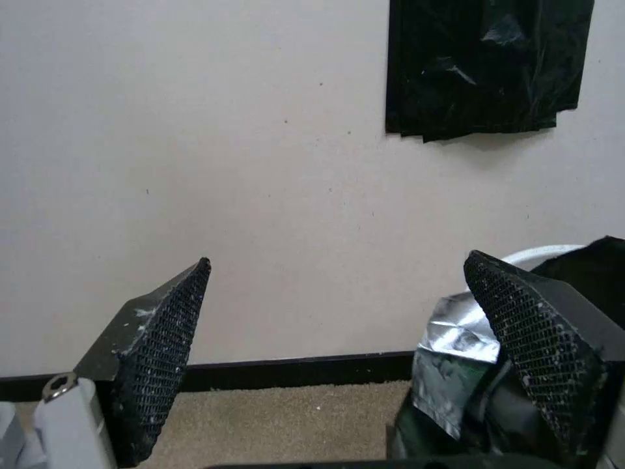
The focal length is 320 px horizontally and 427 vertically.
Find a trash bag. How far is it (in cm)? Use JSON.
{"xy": [478, 66], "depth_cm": 48.4}
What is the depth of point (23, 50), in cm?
51.0
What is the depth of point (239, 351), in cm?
67.9
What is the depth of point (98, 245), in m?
0.613
